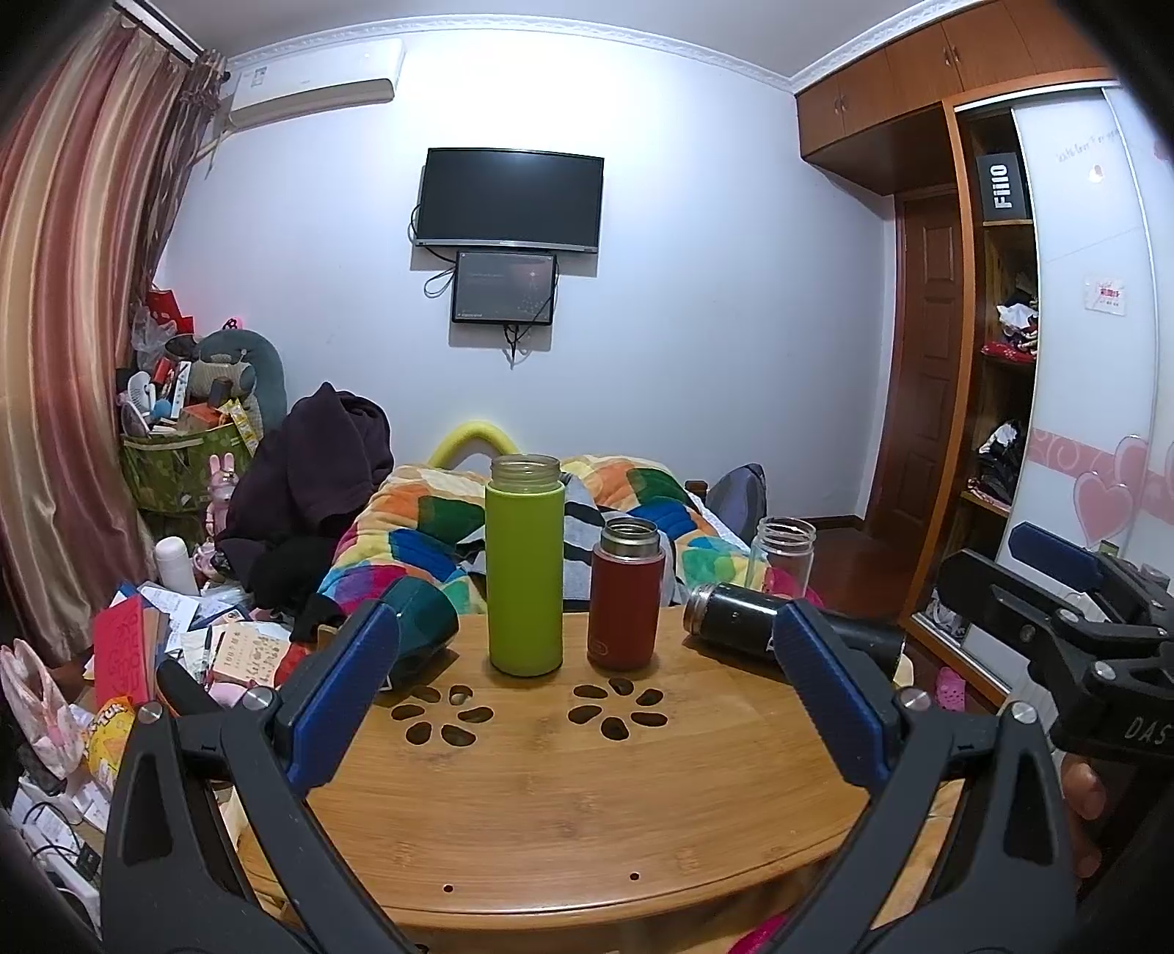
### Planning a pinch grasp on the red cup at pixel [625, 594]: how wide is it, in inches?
2.3

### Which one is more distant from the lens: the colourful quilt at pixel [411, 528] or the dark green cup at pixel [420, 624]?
colourful quilt

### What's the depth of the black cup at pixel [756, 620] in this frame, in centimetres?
36.1

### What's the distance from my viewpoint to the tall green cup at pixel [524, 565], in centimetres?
33.1

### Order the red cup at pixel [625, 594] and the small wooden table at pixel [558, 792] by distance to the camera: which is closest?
small wooden table

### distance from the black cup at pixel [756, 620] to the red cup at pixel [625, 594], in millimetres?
123

